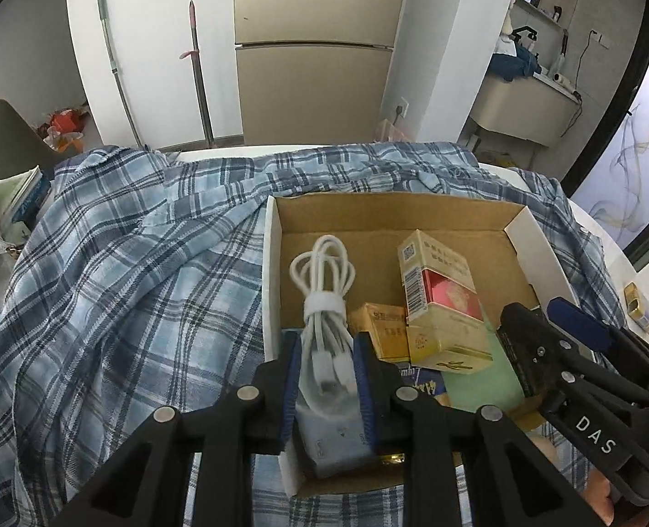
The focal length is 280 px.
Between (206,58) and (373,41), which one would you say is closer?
(373,41)

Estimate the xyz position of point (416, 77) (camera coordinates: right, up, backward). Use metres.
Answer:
(0.423, 0.863, -1.040)

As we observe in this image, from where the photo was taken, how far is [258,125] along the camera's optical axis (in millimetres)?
926

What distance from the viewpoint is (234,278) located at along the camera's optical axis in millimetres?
195

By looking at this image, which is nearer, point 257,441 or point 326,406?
point 257,441

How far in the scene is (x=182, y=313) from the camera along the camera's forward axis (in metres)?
0.169

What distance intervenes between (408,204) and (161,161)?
25.4 cm

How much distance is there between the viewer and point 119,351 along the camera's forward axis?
0.147 metres

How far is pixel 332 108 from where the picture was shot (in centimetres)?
91.2

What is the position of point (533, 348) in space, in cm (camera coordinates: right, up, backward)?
(14.7, -5.9, -15.0)

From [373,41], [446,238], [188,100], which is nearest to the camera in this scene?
[446,238]

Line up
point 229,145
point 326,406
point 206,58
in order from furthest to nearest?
point 229,145 > point 206,58 > point 326,406

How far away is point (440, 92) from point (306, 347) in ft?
4.059

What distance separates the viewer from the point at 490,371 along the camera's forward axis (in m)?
0.164

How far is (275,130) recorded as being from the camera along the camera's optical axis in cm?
95.9

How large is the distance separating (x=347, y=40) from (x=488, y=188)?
769 mm

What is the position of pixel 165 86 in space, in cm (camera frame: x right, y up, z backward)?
(-80.8, 90.3, -104.4)

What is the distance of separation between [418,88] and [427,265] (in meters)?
1.254

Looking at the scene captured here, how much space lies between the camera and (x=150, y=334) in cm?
16.7

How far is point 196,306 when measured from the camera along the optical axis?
17.2cm

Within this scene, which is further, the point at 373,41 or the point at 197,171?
the point at 373,41

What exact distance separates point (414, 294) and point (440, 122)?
49.44 inches

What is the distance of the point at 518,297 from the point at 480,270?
46 mm
